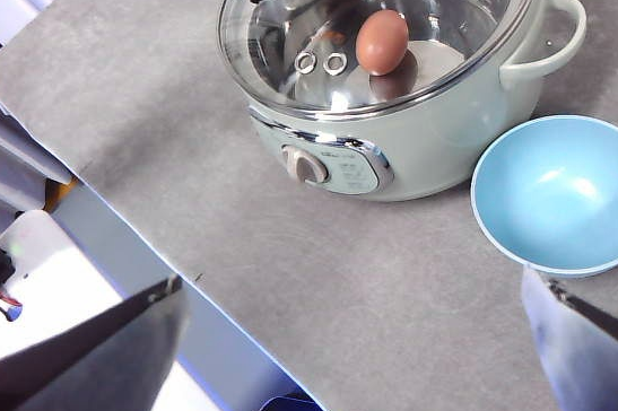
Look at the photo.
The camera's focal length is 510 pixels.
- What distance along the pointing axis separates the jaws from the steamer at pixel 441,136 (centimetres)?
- about 21.8 cm
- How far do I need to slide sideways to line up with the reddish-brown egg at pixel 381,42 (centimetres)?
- right: 1.9 cm
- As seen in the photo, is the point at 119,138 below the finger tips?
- no
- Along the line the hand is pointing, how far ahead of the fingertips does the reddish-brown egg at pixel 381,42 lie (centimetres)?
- about 31.4 cm
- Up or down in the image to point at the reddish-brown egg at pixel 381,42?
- up
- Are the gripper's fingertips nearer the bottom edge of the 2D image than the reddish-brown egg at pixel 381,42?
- yes
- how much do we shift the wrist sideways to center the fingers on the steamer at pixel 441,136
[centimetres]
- right: 5.6 cm
